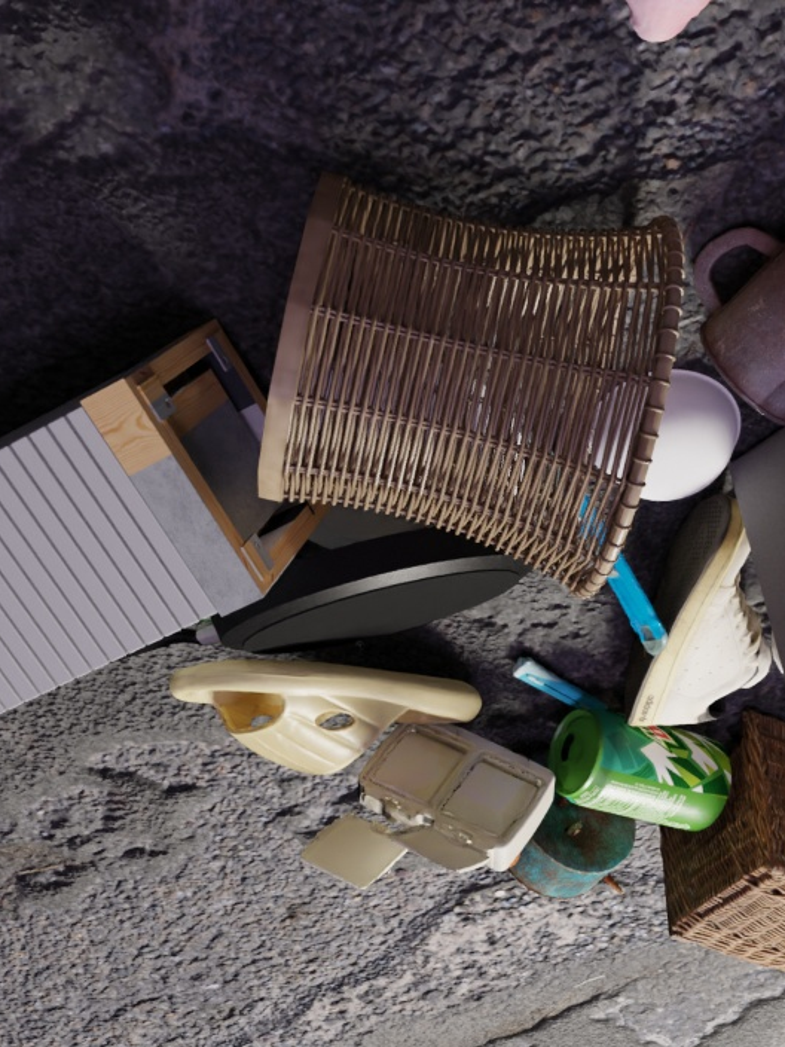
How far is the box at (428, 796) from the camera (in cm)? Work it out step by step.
Opposite edges: (317, 833), (535, 833)
Physical size across the view ≈ 17.2 cm
Size in pixels = 535 - 317 = 218 px
Focal length ≈ 1360 px
Depth = focal length * physical size / size in pixels = 1360 * 17.2 / 218 = 107.3 cm
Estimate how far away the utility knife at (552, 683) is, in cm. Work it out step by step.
Opposite edges: (518, 660), (602, 709)
Physical size across the view ≈ 8.1 cm
Size in pixels = sqrt((602 - 518)^2 + (709 - 660)^2) = 97 px
Depth = focal length * physical size / size in pixels = 1360 * 8.1 / 97 = 113.6 cm
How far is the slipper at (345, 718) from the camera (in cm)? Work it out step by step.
Opposite edges: (169, 682), (477, 716)
Physical size across the view ≈ 23.4 cm
Size in pixels = sqrt((477 - 169)^2 + (716 - 682)^2) = 310 px
Depth = focal length * physical size / size in pixels = 1360 * 23.4 / 310 = 102.7 cm
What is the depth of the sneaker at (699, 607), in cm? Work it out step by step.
Opposite edges: (730, 492), (646, 725)
Physical size across the view ≈ 19.1 cm
Size in pixels = sqrt((730 - 646)^2 + (725 - 492)^2) = 248 px
Depth = focal length * physical size / size in pixels = 1360 * 19.1 / 248 = 104.7 cm
